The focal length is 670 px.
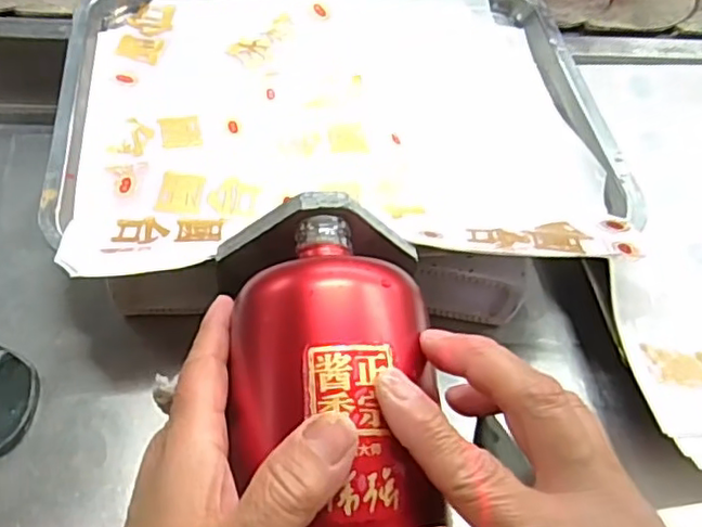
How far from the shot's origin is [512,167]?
0.437 m

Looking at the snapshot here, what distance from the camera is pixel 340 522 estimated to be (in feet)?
0.731

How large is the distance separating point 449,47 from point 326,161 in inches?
6.19

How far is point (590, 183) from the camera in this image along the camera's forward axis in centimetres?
42.9

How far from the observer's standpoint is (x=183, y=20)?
48.5 centimetres

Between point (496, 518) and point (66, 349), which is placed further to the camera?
point (66, 349)

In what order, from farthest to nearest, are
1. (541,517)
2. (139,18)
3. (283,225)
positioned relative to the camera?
1. (139,18)
2. (283,225)
3. (541,517)

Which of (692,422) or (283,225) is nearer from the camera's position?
(283,225)

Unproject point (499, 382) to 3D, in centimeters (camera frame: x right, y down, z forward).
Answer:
(5.0, 4.0, 23.5)

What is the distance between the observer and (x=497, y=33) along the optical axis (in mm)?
520

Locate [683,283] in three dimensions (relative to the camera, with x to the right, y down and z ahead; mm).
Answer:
(207, 12, 446)

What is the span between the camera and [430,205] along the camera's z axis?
0.408 meters

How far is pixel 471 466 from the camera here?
0.724 feet

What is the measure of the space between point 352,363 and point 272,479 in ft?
0.170

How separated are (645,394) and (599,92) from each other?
26.2 centimetres

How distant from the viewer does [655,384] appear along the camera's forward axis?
387 millimetres

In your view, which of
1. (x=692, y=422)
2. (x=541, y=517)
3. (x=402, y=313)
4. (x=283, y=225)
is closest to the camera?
(x=541, y=517)

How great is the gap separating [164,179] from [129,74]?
0.099 meters

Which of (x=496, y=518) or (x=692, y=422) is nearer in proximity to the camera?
(x=496, y=518)

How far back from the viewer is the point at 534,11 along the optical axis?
0.518 meters

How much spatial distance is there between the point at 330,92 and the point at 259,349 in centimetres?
25.2

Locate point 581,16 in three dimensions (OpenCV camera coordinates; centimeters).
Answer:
(19.0, -20.7, 58.0)

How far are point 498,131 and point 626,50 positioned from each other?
0.171 meters
